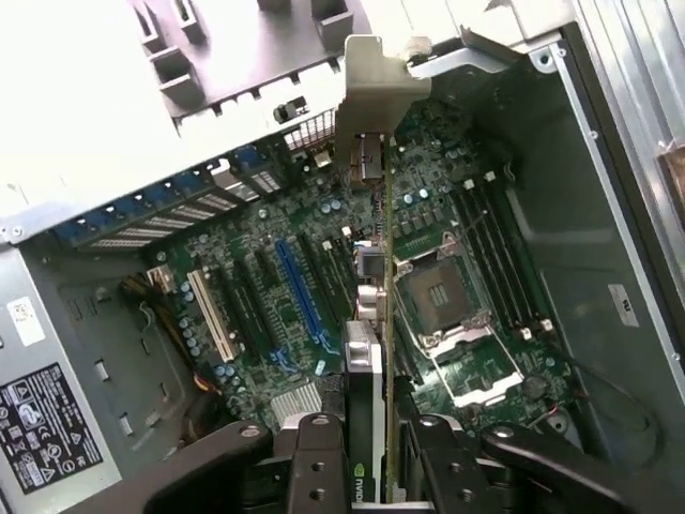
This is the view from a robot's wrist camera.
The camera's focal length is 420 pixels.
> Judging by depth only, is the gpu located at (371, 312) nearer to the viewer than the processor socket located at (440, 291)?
yes
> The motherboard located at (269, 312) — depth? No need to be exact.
around 39 cm
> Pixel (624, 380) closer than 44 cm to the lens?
yes
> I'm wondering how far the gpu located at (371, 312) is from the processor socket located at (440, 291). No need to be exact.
around 25 cm
